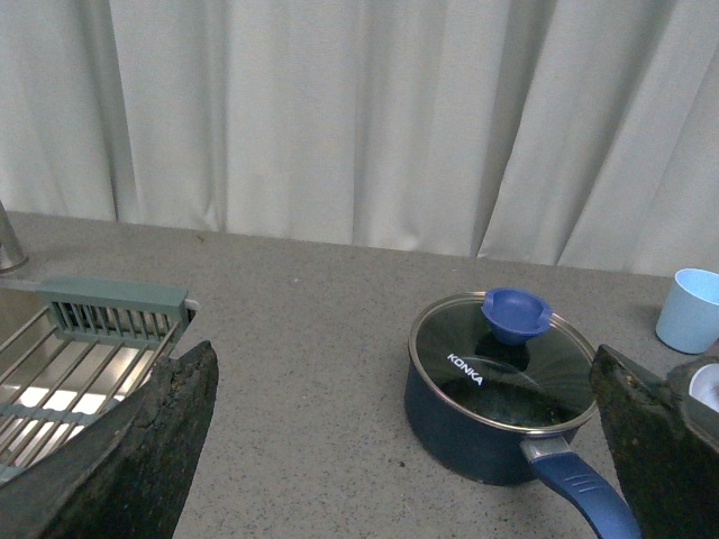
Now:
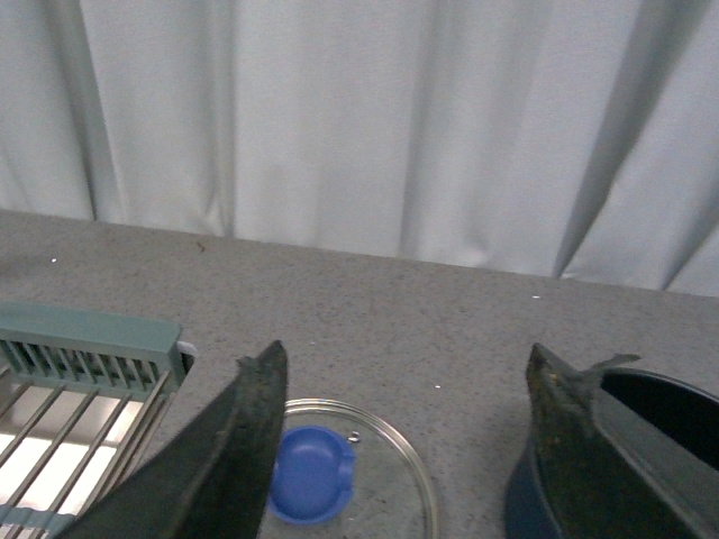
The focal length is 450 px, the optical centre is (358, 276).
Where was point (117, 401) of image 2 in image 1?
[137, 350]
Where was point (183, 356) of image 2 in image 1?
[189, 311]
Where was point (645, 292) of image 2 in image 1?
[539, 266]
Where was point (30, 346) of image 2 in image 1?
[76, 307]
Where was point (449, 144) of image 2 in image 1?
[384, 157]
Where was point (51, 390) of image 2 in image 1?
[87, 343]
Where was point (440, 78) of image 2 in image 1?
[373, 110]
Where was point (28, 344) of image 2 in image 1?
[74, 304]
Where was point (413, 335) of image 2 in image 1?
[358, 294]
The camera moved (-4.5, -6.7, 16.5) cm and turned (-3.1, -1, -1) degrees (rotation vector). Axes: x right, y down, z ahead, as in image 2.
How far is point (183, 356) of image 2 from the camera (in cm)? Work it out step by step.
Match in image 1: (189, 311)
Lens distortion: small
Without the rotation = (189, 311) rotated by (3.1, 1, 1) degrees = (198, 284)
Parallax in y = 284 - 356 = -72 px
Pixels from centre = 284 - 276 = 8 px
Depth = (focal length × move down - pixels from centre × move ahead) / parallax = (450 × (-6.7) - 8 × 16.5) / (-72) = (-3015 - 132) / (-72) = -3147 / (-72) = 43.7 cm
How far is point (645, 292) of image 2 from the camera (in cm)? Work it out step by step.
Match in image 1: (539, 266)
Lens distortion: small
Without the rotation = (539, 266) rotated by (3.1, 1, 1) degrees = (549, 245)
Parallax in x = 549 - 645 = -96 px
Pixels from centre = 549 - 358 = 191 px
Depth = (focal length × move right - pixels from centre × move ahead) / parallax = (450 × (-4.5) - 191 × 16.5) / (-96) = (-2025 - 3151.5) / (-96) = -5176.5 / (-96) = 53.9 cm
